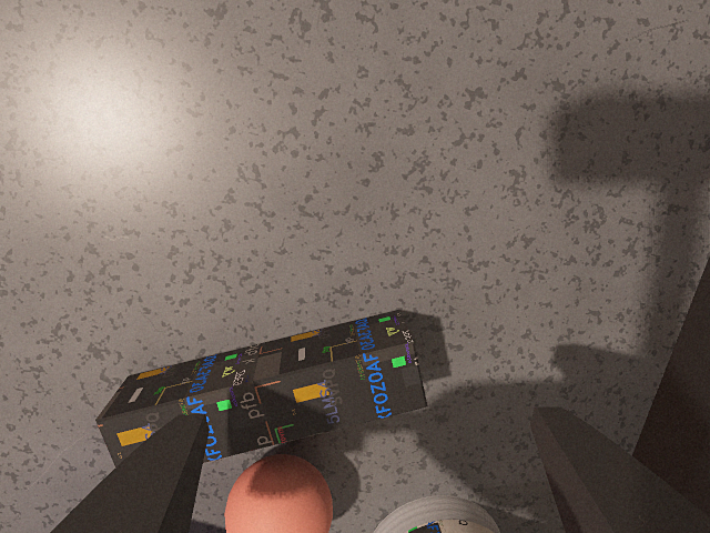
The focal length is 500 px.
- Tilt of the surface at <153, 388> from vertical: 0°
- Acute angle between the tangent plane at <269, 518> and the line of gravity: 54°
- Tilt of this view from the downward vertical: 16°
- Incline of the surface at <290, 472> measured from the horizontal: 82°
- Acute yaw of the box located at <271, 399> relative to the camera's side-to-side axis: 13°
